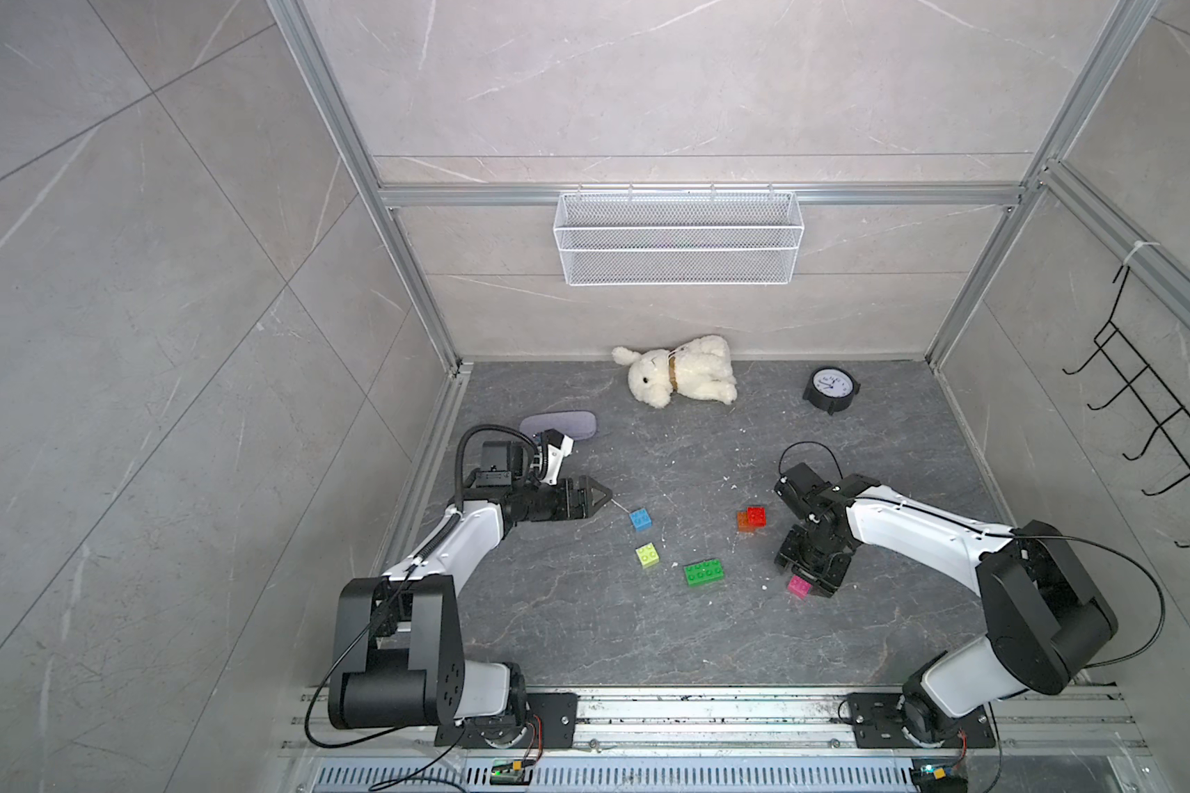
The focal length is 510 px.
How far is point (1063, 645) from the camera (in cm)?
44.3
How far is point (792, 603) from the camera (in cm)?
86.4
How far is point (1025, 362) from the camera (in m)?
0.985
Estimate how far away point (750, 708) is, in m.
0.768
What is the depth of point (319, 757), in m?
0.732
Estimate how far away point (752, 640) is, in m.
0.830
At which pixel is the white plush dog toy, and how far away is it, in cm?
(700, 365), 107.7 cm
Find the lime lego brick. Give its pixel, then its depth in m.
(648, 554), 0.901 m
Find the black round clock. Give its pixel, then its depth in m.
(830, 389), 1.132 m
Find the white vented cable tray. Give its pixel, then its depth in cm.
(338, 774), 71.7 cm
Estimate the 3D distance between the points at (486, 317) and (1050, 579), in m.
1.104
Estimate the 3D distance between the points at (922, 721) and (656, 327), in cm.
87.7
